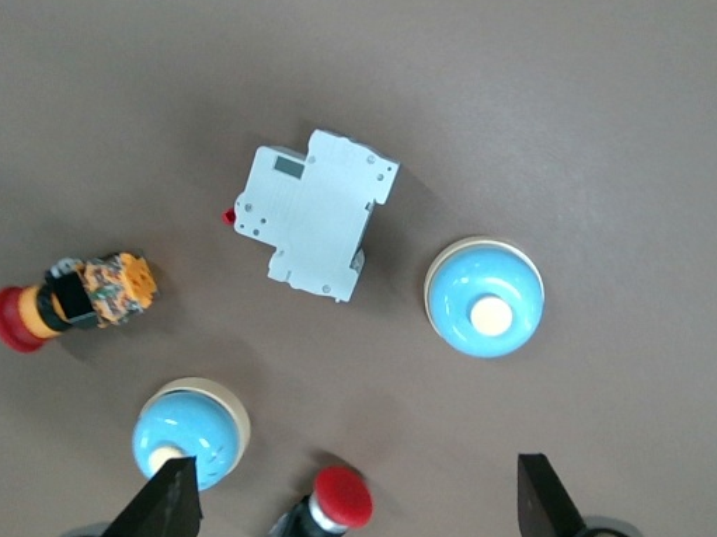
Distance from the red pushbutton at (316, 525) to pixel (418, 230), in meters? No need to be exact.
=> Around 0.17 meters, point to point.
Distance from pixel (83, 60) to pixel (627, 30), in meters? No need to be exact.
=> Around 0.28 meters, point to point.
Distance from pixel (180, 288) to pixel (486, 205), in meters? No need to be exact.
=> Around 0.18 meters, point to point.
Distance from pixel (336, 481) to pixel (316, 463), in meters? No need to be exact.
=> Around 0.03 meters, point to point.
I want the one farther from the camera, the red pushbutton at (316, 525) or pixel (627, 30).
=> the red pushbutton at (316, 525)
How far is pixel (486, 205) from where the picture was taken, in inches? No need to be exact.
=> Roughly 11 inches from the viewpoint.
